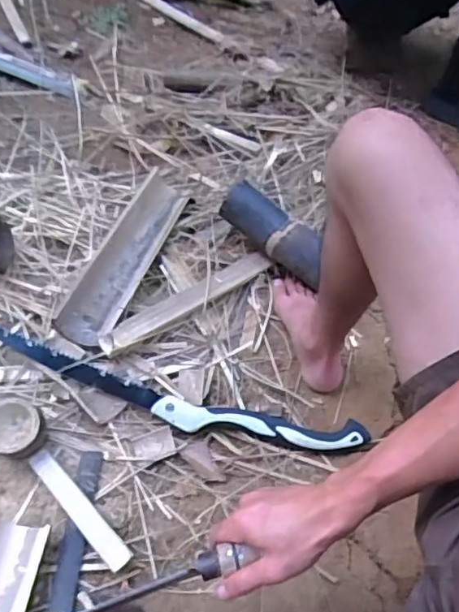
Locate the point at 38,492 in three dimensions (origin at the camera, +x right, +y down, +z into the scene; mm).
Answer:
(-267, 271, 816)

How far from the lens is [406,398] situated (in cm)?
53.2

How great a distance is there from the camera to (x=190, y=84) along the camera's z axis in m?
1.34

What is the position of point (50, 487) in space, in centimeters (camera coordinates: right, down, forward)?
(-25.1, 26.4, 81.6)

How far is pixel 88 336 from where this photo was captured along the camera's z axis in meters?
0.92

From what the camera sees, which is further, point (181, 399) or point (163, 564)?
point (181, 399)

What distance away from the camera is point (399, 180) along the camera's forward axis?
1.597 ft

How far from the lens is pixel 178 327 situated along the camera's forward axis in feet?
3.10

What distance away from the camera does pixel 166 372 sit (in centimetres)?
91.2

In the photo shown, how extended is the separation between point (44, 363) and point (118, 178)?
0.47 m

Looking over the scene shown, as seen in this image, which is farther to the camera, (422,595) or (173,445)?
(173,445)

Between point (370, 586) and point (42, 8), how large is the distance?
160.0 cm

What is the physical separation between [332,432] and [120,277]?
451mm

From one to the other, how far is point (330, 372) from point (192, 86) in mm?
825

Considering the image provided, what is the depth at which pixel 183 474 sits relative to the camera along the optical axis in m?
0.82

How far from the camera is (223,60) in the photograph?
1.44 meters

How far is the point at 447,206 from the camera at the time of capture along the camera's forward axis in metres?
0.48

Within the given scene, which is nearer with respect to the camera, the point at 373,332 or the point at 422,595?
the point at 422,595

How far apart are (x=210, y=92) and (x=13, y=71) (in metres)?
0.47

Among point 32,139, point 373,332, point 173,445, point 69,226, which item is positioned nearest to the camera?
point 173,445

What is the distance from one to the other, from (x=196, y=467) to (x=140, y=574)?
0.539ft

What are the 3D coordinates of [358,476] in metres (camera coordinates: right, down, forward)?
(0.113, 0.147, 0.454)

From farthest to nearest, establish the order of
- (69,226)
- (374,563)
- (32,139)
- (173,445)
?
(32,139)
(69,226)
(173,445)
(374,563)
